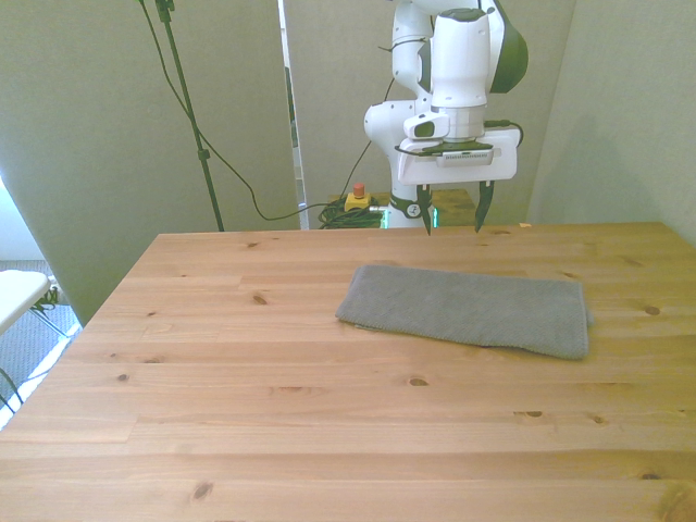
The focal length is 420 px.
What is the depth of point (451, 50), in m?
0.610
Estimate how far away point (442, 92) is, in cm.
64.8
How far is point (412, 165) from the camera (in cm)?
70.8
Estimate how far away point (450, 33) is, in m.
0.603
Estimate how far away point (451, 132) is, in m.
0.659
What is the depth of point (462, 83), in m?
0.625
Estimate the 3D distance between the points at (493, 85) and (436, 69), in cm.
13.4
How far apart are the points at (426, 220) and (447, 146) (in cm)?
13.6
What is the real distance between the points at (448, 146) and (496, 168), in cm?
9.3
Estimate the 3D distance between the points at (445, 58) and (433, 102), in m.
0.069
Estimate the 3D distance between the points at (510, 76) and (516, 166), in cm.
14.7
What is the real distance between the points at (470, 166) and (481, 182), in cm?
3.8
